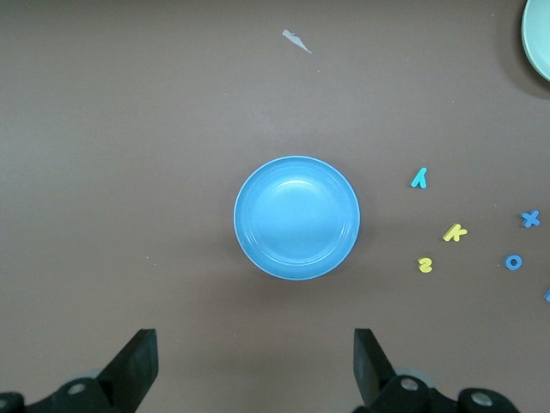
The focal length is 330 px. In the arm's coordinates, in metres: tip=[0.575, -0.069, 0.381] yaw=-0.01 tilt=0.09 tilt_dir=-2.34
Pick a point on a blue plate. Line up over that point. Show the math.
Blue plate: pixel (296, 206)
Where the gripper would land: (286, 212)
Error right in the picture ~ 0.017 m
Error up in the picture ~ 0.008 m
Picture right, in the arm's axes = (cos(yaw), sin(yaw)) = (cos(-0.01), sin(-0.01)) = (1.000, -0.010)
Picture up, in the arm's axes = (-sin(yaw), cos(yaw)) = (0.010, 1.000)
Move = error right * picture right + error up * picture up = 0.017 * (1.000, -0.010) + 0.008 * (0.010, 1.000) = (0.017, 0.008) m
Target = tip + move = (0.575, -0.069) + (0.017, 0.008) = (0.592, -0.061) m
Length of the move = sqrt(0.017**2 + 0.008**2) = 0.019 m
Lined up to begin with (within 0.02 m)? 0.019 < 0.02, so yes
